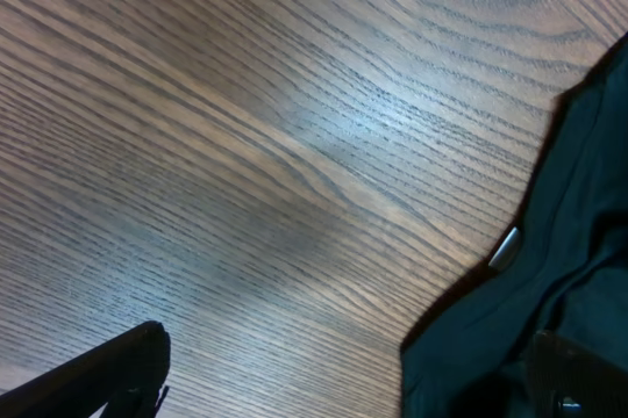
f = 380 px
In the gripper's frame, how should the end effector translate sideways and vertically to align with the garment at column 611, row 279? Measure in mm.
160 mm right / 67 mm down

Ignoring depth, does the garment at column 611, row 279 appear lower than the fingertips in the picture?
no

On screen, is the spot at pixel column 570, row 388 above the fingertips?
no

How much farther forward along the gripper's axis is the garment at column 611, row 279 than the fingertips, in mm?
about 117 mm

